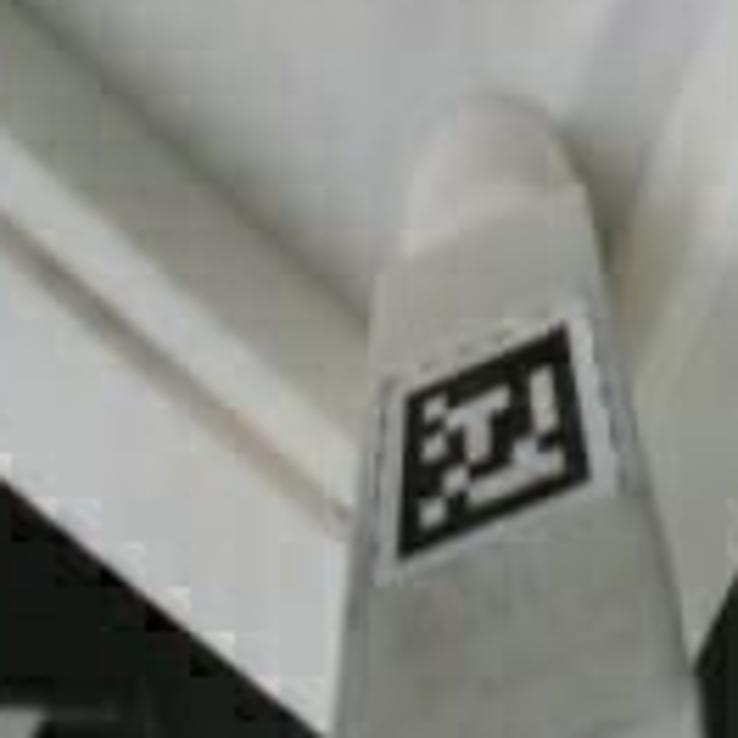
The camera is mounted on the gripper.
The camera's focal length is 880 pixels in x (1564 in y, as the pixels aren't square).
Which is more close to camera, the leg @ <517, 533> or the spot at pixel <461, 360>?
Looks like the leg @ <517, 533>.
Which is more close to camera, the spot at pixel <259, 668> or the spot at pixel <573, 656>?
Looks like the spot at pixel <573, 656>.
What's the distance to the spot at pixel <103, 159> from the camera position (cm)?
14.3 cm, roughly.
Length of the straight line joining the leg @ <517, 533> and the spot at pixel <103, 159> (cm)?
Close to 8.4 cm.
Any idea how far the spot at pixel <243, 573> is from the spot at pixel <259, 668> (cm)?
Around 1.0 cm, point to point.
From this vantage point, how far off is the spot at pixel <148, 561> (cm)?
Roughly 14.5 cm from the viewpoint.
